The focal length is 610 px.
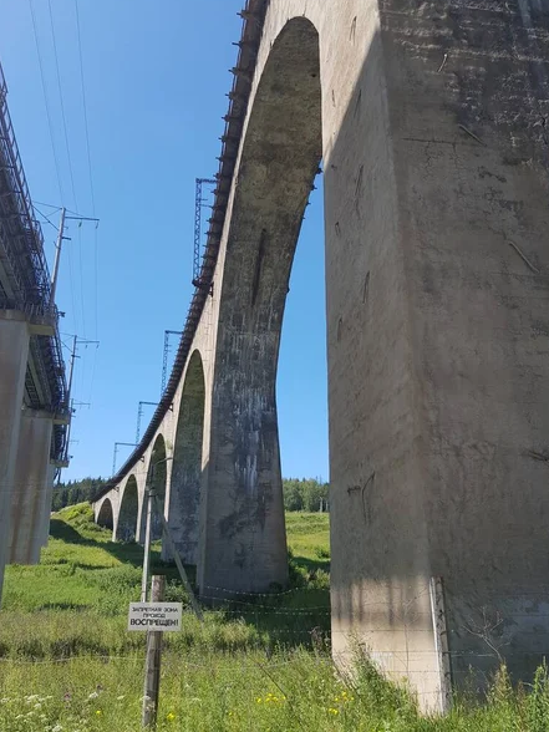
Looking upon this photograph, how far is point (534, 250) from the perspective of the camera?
5675 mm

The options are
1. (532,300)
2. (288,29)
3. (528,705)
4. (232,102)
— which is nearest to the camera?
(528,705)

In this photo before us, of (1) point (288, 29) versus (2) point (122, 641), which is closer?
(2) point (122, 641)

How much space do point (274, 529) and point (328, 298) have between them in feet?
34.0

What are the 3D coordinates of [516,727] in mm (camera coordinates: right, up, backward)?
(1243, -1861, -3137)

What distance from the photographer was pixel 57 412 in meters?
33.2

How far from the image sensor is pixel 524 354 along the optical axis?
17.2 ft

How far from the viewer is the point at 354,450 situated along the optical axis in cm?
617

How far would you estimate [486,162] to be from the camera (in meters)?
6.00

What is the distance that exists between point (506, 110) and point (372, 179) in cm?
160

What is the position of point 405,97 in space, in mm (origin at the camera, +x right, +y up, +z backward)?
(1315, 2699, -6122)

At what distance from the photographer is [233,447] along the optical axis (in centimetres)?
1699

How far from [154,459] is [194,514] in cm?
1294

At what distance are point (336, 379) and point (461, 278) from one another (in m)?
1.98

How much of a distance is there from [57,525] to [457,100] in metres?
66.1

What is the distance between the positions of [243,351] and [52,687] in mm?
12360

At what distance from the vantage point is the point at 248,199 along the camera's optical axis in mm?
16570

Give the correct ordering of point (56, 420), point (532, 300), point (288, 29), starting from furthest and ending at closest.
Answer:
1. point (56, 420)
2. point (288, 29)
3. point (532, 300)

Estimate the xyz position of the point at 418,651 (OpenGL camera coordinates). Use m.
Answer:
(1.06, -2.09, -4.46)

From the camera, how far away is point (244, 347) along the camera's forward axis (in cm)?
1820

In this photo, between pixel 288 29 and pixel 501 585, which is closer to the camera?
pixel 501 585

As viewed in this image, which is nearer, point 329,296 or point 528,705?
point 528,705

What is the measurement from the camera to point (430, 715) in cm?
403
